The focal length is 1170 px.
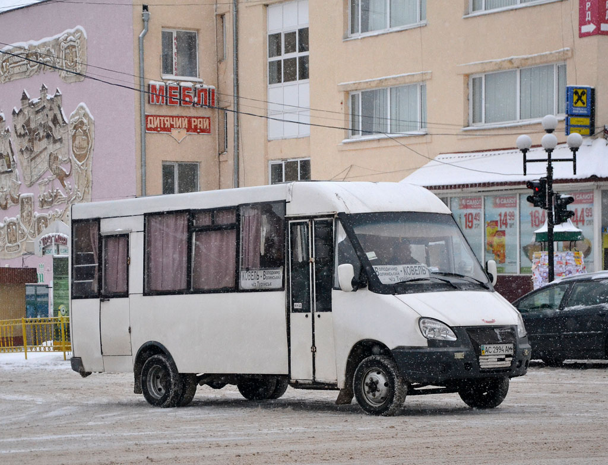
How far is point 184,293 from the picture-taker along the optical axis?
48.2 ft

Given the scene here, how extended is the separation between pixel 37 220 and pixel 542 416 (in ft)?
114

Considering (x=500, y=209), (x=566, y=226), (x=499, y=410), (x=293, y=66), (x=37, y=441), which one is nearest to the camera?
(x=37, y=441)

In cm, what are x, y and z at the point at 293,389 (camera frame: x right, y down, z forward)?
(-16, 238, 1769)

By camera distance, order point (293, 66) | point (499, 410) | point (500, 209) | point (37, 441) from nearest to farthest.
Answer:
point (37, 441) → point (499, 410) → point (500, 209) → point (293, 66)

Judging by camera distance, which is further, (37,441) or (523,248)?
(523,248)

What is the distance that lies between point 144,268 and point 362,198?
3508 millimetres

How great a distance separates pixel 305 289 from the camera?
13.3 metres

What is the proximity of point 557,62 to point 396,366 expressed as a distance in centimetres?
1872

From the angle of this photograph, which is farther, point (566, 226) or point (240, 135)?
point (240, 135)

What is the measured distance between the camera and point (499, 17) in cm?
3052

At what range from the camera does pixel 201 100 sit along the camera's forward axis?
39781 millimetres

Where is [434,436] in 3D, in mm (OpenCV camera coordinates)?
(1172, 1835, 10555)

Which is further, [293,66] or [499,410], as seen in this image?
[293,66]

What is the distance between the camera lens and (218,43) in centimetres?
4044

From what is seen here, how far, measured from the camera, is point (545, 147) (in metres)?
24.0

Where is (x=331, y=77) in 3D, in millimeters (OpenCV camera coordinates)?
(828, -4639, 35188)

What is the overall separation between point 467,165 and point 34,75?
20.5 m

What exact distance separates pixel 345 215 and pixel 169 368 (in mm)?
3299

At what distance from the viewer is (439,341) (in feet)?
39.9

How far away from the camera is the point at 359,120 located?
114ft

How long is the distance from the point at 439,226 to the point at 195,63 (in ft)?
91.2

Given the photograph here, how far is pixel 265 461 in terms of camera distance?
9148 mm
